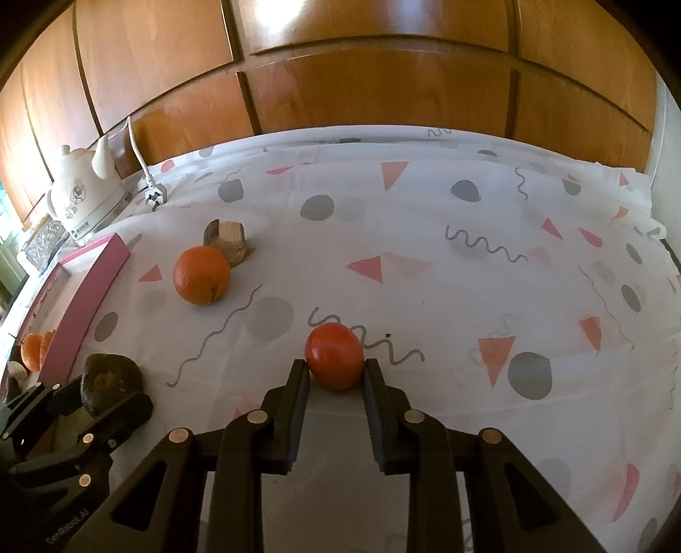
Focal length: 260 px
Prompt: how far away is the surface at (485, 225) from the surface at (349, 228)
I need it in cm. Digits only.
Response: 11.2

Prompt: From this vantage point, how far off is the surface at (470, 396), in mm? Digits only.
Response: 107

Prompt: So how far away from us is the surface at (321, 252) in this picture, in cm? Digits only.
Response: 18.5

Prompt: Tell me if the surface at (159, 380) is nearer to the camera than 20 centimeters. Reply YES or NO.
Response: YES

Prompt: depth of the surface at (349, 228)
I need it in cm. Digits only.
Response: 19.8

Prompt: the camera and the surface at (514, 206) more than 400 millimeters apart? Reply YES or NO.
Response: NO

